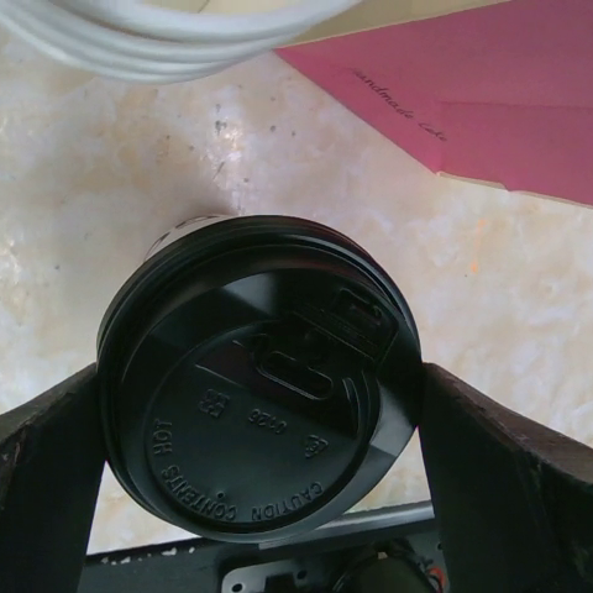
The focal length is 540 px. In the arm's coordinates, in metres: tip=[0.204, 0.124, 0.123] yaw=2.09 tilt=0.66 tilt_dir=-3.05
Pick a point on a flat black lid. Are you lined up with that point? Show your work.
Flat black lid: pixel (257, 377)
Where the gripper would land if lowered vertically: (266, 373)
Gap right in the image ≈ -0.008 m
Gap up in the image ≈ 0.009 m
Image right, in the arm's axes = (cos(yaw), sin(yaw)) = (cos(2.09), sin(2.09)) = (-0.496, 0.868)
Image up, in the arm's axes = (-sin(yaw), cos(yaw)) = (-0.868, -0.496)
Move = gap right × image right + gap up × image up = -0.008 × (-0.496, 0.868) + 0.009 × (-0.868, -0.496) = (-0.004, -0.011) m
Target = tip + move = (0.204, 0.124) + (-0.004, -0.011) = (0.200, 0.113) m
Distance to move = √((-0.004)² + (-0.011)²) = 0.012 m
Lined up (within 0.02 m)? 0.012 < 0.02, so yes
